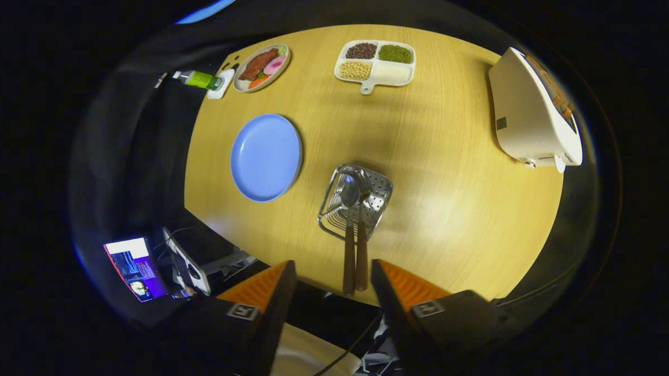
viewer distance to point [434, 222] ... 0.252 m.
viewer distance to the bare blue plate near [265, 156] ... 0.368 m.
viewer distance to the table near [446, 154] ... 0.244 m.
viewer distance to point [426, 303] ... 0.063 m.
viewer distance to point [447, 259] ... 0.241 m.
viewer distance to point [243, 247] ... 0.424 m.
